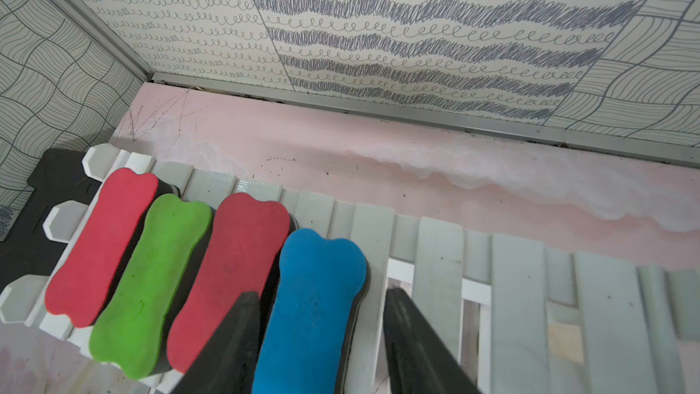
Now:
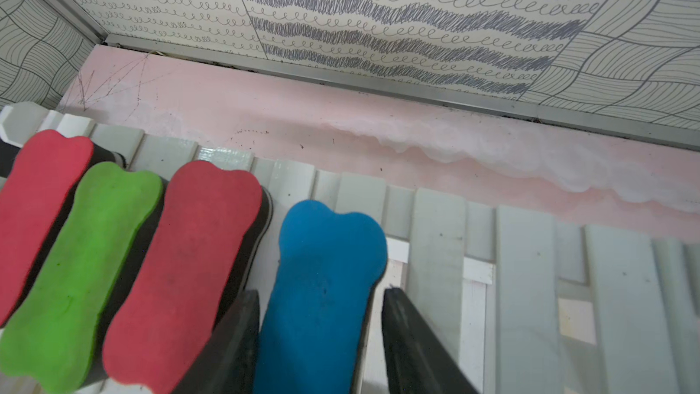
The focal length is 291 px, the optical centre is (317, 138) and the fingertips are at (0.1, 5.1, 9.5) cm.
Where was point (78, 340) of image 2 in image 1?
[149, 336]
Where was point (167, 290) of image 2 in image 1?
[216, 298]
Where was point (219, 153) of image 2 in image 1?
[254, 185]
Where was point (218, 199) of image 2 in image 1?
[255, 225]
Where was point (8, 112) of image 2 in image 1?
[92, 152]
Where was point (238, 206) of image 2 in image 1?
[271, 230]
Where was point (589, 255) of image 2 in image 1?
[577, 279]
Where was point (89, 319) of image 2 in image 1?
[156, 320]
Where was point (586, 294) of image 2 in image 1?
[575, 315]
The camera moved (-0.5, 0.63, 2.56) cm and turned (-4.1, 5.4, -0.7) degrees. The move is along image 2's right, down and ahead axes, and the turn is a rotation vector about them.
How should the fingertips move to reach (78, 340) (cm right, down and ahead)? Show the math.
Match in image 1: (149, 336)
Lens distortion: small
Corrected for the turn = (149, 336) rotated by (4.1, -5.4, 0.7) degrees = (117, 315)
Disparity in x = 117 - 78 = 39 px
Pixels from centre = 117 - 317 = -200 px
Depth = (focal length × move right - pixels from centre × move ahead) / disparity = (291 × (-0.5) - (-200) × 2.56) / 39 = (-145.5 - (-512)) / 39 = 366.5 / 39 = 9.4 cm
Right of the camera ≈ -7.7 cm
Down from the camera ≈ 6.1 cm
From the fingertips = (right, down, depth) - fingertips = (-7.7, 6.1, 9.4) - (0.1, 5.1, 9.5) = (-7.8, 1.0, -0.1) cm
Would closing now pinch that exact spot? no
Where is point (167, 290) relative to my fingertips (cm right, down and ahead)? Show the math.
Match in image 1: (216, 298)
Lens distortion: small
Corrected for the turn = (216, 298) rotated by (4.1, -5.4, 0.7) degrees = (187, 276)
Disparity in x = 187 - 167 = 20 px
Pixels from centre = 187 - 317 = -130 px
Depth = (focal length × move right - pixels from centre × move ahead) / disparity = (291 × (-0.5) - (-130) × 2.56) / 20 = (-145.5 - (-332.8)) / 20 = 187.3 / 20 = 9.4 cm
Right of the camera ≈ -4.8 cm
Down from the camera ≈ 4.5 cm
From the fingertips = (right, down, depth) - fingertips = (-4.8, 4.5, 9.4) - (0.1, 5.1, 9.5) = (-4.9, -0.6, -0.1) cm
Would closing now pinch that exact spot? maybe
